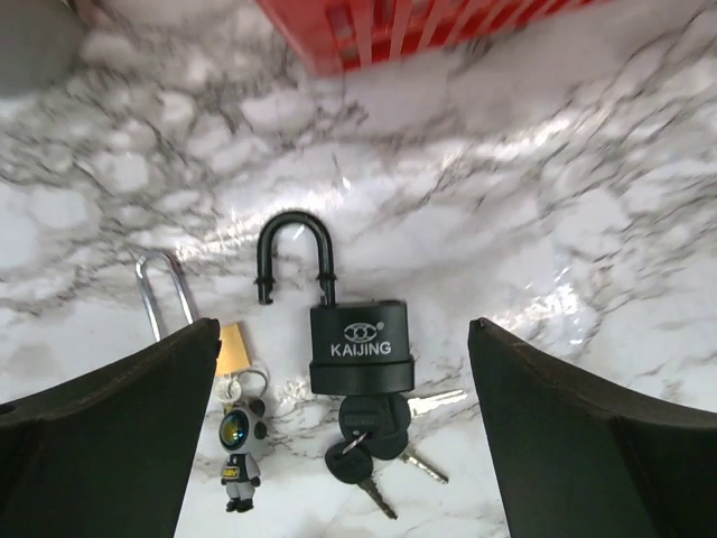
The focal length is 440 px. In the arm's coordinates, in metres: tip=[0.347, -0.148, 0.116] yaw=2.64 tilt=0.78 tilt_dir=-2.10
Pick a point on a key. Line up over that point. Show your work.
Key: pixel (350, 462)
Going straight down, the gripper lands at: (345, 289)
Gap right in the image ≈ 0.002 m
Gap up in the image ≈ -0.103 m
Image right, in the arm's axes = (cos(yaw), sin(yaw)) = (cos(2.64), sin(2.64)) = (-0.877, 0.481)
Image up, in the arm's axes = (-sin(yaw), cos(yaw)) = (-0.481, -0.877)
Move = gap right * image right + gap up * image up = 0.002 * (-0.877, 0.481) + (-0.103) * (-0.481, -0.877) = (0.048, 0.091) m
Target = tip + move = (0.347, -0.148) + (0.048, 0.091) = (0.395, -0.057) m
Distance to move = sqrt(0.048^2 + 0.091^2) = 0.103 m
Lined up already (within 0.02 m)? 0.103 >= 0.02, so no
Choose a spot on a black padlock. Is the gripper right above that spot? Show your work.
Black padlock: pixel (360, 339)
Going straight down, the gripper lands at: (345, 289)
Gap right in the image ≈ 0.007 m
Gap up in the image ≈ -0.023 m
Image right, in the arm's axes = (cos(yaw), sin(yaw)) = (cos(2.64), sin(2.64)) = (-0.877, 0.481)
Image up, in the arm's axes = (-sin(yaw), cos(yaw)) = (-0.481, -0.877)
Move = gap right * image right + gap up * image up = 0.007 * (-0.877, 0.481) + (-0.023) * (-0.481, -0.877) = (0.005, 0.024) m
Target = tip + move = (0.347, -0.148) + (0.005, 0.024) = (0.352, -0.124) m
Distance to move = sqrt(0.005^2 + 0.024^2) = 0.025 m
Lined up (within 0.02 m)? 0.025 >= 0.02, so no
